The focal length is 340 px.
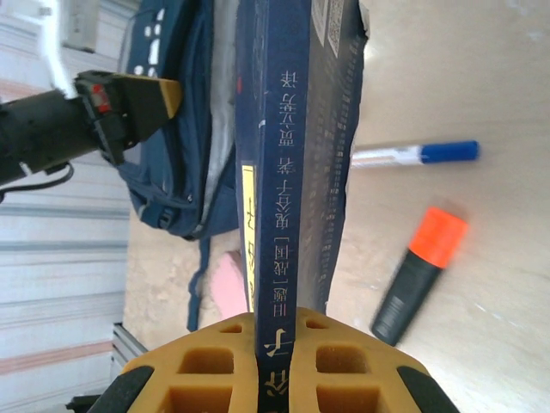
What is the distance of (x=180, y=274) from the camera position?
0.527 m

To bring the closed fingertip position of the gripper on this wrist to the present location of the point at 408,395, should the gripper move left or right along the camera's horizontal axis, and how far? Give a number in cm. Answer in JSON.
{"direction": "right", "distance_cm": 2.2}

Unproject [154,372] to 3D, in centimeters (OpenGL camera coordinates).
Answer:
(-2.2, -3.1, -6.2)

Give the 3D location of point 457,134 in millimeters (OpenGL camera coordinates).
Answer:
(125, 47, -227)

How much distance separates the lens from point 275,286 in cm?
6.7

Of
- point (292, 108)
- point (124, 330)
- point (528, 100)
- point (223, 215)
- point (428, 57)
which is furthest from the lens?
point (124, 330)

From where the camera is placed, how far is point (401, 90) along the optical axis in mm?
260

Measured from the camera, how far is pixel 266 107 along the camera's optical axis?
0.060 meters

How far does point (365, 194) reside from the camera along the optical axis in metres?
0.280

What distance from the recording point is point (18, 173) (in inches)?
9.83

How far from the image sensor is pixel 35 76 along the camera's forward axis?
2.091 ft

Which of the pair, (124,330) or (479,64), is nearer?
(479,64)

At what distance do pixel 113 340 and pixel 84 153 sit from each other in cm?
62.5

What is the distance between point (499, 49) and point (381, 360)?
0.748ft

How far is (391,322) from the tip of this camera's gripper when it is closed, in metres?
0.177

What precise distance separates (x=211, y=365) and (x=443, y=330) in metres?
0.206

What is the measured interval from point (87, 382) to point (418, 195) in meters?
0.811

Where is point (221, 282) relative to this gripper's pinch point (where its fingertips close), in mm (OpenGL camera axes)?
(-59, -55, -291)

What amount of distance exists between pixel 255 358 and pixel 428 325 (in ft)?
0.683

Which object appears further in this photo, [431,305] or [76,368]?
[76,368]

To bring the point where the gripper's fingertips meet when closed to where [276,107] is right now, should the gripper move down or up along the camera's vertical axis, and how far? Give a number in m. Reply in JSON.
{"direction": "up", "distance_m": 0.051}

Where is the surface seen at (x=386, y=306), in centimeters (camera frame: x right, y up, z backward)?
(8.2, -7.4, -24.5)

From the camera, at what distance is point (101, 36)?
0.706 metres

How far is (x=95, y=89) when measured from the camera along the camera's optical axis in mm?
256

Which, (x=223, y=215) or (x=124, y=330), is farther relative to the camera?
(x=124, y=330)

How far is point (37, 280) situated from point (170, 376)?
0.756 metres

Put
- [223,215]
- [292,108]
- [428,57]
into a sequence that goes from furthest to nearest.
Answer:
[223,215] > [428,57] > [292,108]
